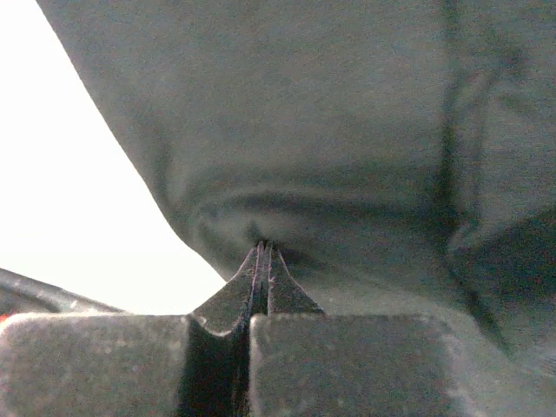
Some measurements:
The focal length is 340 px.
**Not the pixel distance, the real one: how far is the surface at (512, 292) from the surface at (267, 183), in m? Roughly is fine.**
0.10

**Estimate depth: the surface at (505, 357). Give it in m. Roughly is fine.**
0.15

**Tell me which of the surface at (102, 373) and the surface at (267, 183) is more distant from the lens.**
surface at (267, 183)

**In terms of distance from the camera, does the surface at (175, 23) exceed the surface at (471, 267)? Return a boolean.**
false

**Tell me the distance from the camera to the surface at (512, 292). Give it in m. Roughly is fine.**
0.13

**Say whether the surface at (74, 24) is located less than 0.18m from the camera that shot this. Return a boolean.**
true

